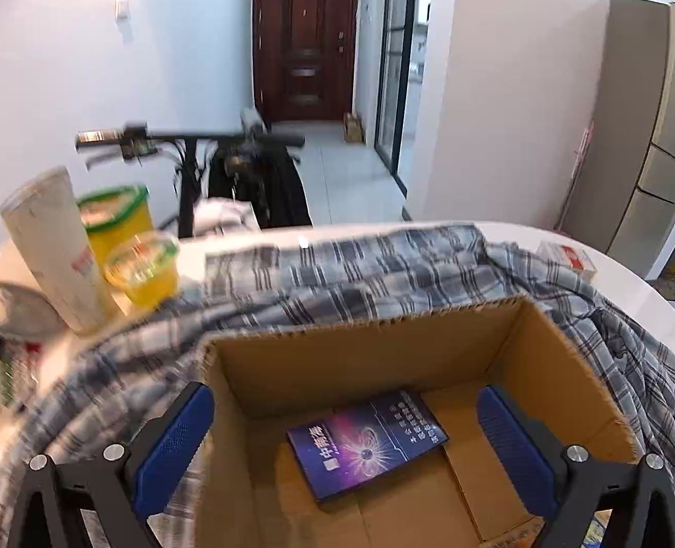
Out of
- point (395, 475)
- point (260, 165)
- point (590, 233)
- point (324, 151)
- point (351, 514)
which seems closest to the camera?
point (351, 514)

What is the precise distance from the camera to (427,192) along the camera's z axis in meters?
1.509

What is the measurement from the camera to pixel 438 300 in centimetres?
32.4

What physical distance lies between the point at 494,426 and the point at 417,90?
2467 mm

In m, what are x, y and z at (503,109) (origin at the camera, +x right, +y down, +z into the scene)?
(0.768, -0.788, 1.208)

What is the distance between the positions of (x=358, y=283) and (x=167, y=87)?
1500 mm

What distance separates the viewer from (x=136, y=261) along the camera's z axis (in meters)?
0.278

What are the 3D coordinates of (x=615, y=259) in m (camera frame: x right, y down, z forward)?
(1.444, -0.106, 1.187)

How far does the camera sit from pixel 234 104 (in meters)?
2.515

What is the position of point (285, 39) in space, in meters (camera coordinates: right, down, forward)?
(-0.622, -2.771, 2.963)

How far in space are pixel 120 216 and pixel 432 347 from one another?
34.4 cm

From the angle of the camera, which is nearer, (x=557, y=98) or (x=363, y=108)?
(x=557, y=98)

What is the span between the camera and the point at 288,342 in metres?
0.171

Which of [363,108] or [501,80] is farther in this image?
[363,108]

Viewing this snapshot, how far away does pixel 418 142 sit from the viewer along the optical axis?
5.187 feet

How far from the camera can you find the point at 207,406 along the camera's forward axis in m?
0.099

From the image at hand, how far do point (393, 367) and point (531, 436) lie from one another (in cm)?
13.3

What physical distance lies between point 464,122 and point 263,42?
302.1 centimetres

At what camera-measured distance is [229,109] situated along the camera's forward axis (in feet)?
7.761

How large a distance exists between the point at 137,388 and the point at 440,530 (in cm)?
23.9

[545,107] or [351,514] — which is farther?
[545,107]

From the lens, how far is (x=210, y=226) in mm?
807

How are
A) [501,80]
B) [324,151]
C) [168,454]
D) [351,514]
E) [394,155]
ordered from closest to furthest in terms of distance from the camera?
[168,454] < [351,514] < [501,80] < [394,155] < [324,151]
